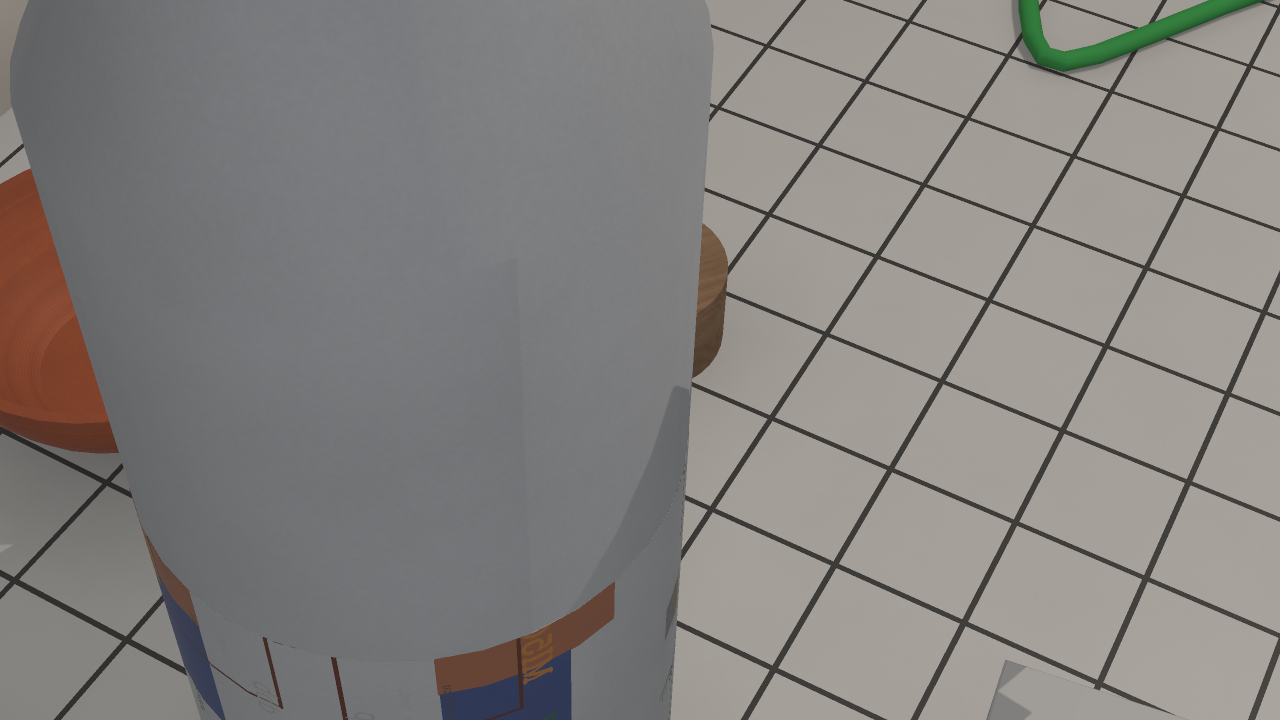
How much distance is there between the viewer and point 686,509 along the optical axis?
0.474 meters

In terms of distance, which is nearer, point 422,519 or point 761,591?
point 422,519

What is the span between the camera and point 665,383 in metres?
0.253

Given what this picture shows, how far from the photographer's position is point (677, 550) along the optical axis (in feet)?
0.984

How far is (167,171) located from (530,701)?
0.112m

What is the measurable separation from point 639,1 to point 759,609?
26.2cm

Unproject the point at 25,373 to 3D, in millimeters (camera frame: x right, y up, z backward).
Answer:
(-164, -4, -490)

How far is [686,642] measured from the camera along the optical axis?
447mm

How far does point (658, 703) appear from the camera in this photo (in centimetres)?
32.3

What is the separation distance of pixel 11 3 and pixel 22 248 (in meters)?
0.120

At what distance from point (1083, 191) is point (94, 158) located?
40.0 cm

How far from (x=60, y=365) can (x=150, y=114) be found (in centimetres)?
31.3

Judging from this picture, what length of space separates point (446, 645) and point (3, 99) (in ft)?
1.313

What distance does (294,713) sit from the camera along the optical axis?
279 mm

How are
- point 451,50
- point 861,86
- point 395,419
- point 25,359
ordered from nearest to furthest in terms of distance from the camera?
point 451,50 → point 395,419 → point 25,359 → point 861,86

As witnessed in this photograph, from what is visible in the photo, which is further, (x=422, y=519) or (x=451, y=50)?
(x=422, y=519)

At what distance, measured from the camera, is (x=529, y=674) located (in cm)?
27.4

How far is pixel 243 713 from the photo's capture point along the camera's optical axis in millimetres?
289

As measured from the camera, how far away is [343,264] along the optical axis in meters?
0.203

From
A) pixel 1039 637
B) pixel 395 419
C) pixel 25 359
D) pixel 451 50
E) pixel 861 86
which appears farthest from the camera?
pixel 861 86

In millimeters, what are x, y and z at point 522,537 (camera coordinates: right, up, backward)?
(-16, -24, -248)

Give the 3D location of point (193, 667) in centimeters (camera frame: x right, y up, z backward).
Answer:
(-7.2, -4.9, -29.5)
